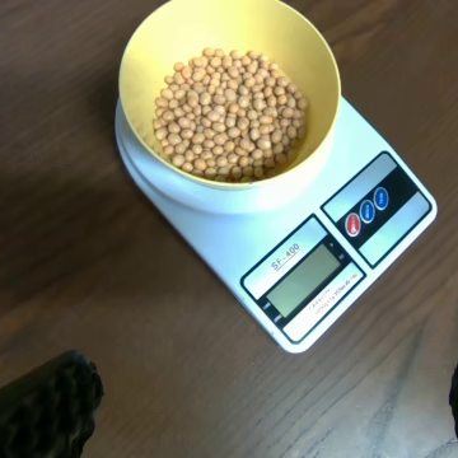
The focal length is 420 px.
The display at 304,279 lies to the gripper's right.
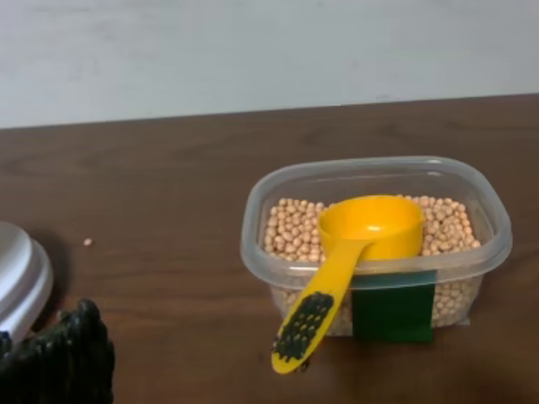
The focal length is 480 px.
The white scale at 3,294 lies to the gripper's left.
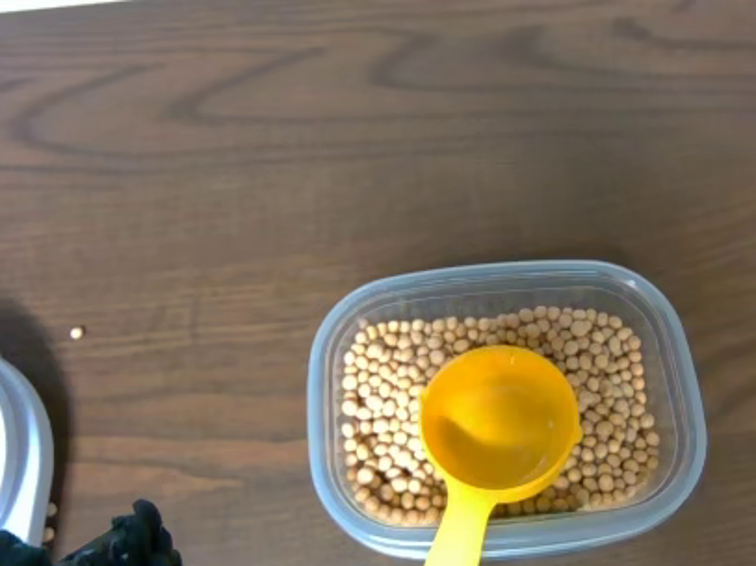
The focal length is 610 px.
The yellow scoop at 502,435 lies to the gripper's right.
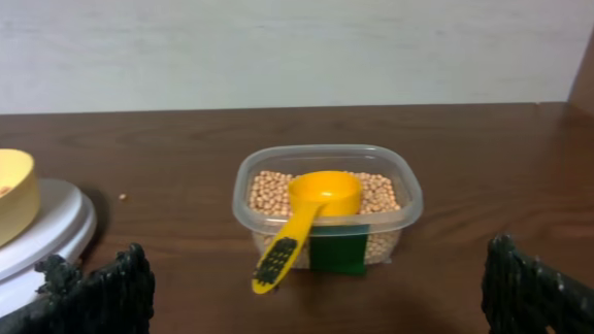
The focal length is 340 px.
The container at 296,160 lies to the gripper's left.
